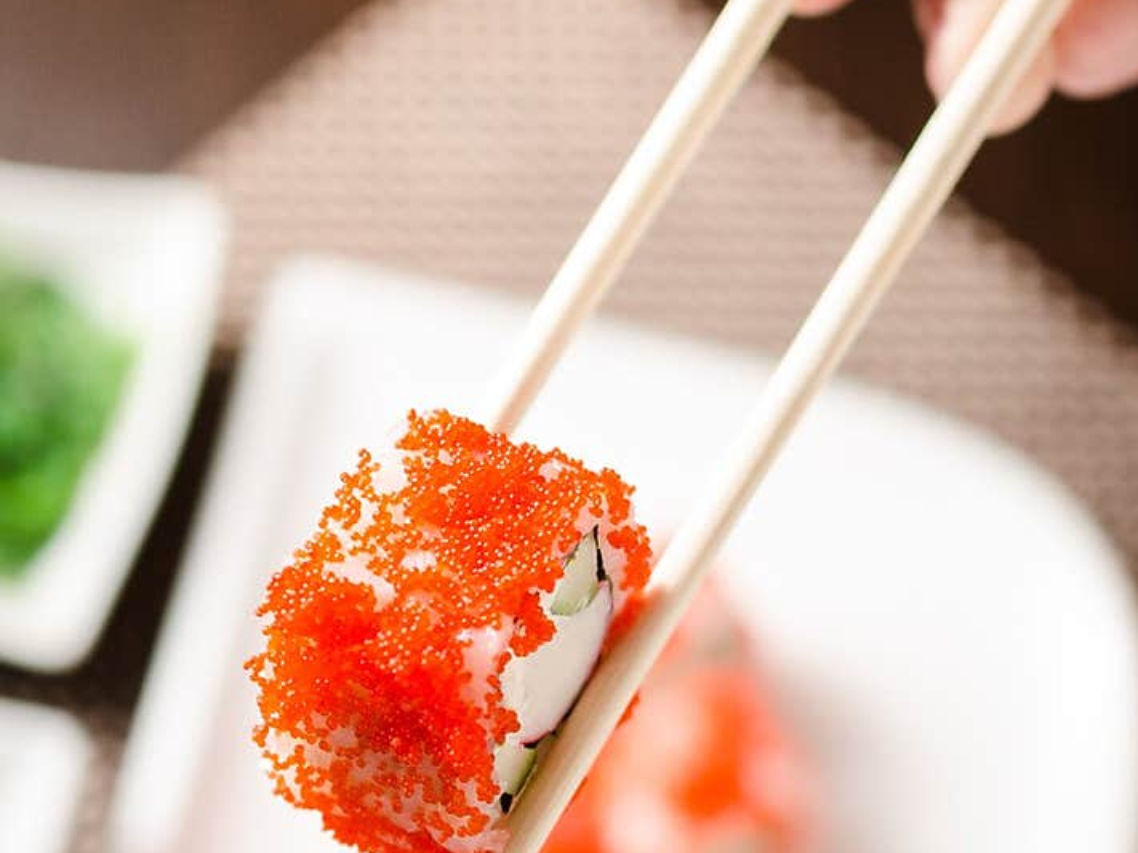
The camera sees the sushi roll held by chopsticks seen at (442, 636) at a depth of 235 millimetres.
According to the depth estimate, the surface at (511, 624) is 240 millimetres from the camera.
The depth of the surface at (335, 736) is 237 millimetres.
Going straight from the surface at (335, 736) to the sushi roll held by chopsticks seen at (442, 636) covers 14 millimetres.
